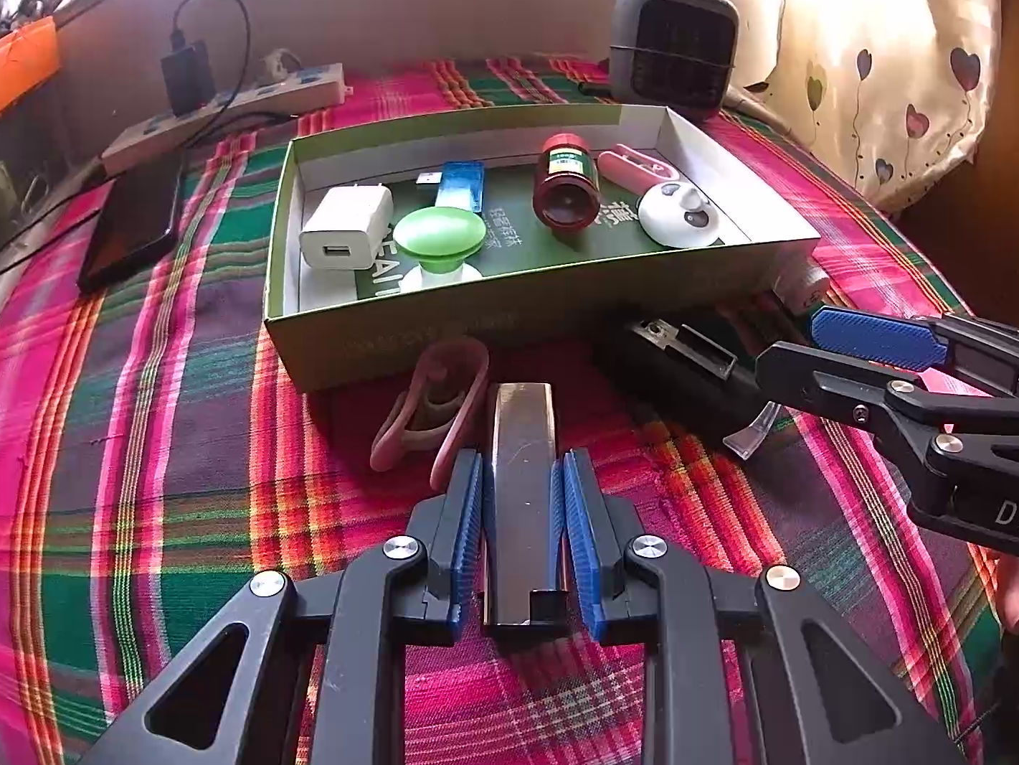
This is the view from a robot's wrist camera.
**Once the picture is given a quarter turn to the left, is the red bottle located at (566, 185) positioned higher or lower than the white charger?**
higher

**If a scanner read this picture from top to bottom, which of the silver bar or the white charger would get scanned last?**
the silver bar

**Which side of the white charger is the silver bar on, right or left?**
right

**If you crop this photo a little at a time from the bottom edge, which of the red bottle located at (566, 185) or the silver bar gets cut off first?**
the silver bar

